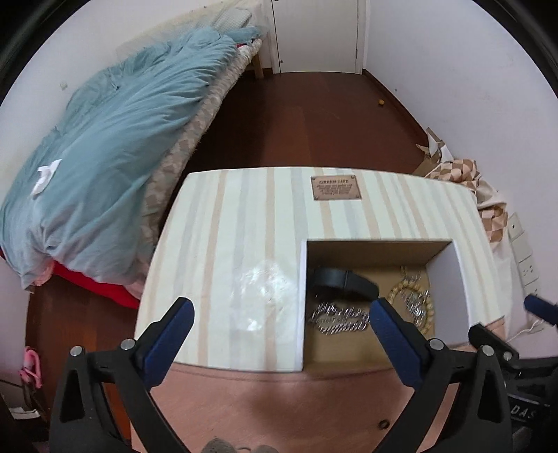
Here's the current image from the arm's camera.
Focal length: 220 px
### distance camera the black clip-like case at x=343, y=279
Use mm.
200

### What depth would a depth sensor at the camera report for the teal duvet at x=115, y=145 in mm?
255

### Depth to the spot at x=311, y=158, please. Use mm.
1012

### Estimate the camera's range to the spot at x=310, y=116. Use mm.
1221

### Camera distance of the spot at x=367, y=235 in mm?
276

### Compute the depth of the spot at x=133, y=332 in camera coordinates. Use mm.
644

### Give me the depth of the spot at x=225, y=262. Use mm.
275

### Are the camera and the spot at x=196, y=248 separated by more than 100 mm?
yes

